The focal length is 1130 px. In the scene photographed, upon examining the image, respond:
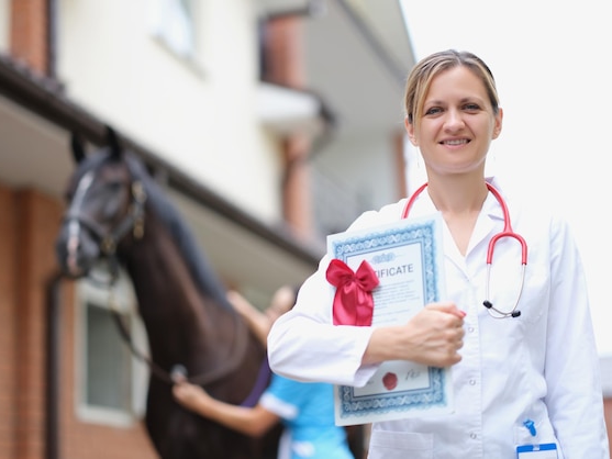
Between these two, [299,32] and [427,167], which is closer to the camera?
[427,167]

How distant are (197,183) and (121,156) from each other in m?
3.37

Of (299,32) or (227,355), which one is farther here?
(299,32)

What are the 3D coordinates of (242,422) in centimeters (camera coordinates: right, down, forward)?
(-29, 87, 506)

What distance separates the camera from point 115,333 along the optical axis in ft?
33.9

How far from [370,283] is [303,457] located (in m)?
2.67

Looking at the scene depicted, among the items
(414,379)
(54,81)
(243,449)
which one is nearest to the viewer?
(414,379)

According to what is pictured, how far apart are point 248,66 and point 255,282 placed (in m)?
2.62

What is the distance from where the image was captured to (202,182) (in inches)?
376

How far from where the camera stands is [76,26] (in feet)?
30.3

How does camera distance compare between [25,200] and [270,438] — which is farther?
[25,200]

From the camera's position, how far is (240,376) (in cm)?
554

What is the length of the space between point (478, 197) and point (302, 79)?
42.3 feet

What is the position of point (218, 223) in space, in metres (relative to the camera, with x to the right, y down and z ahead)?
(-0.81, -0.06, 10.37)

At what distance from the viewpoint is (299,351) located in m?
2.15

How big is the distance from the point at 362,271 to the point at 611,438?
27.7 metres

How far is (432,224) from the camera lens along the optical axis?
7.00ft

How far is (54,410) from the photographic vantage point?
8442 millimetres

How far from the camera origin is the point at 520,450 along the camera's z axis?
207 cm

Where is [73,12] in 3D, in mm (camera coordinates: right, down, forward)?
(-1913, -1782, 9223)

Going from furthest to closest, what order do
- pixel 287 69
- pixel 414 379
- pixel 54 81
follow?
pixel 287 69 → pixel 54 81 → pixel 414 379

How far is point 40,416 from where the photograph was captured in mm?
8410

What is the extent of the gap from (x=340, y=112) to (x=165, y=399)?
13.1 m
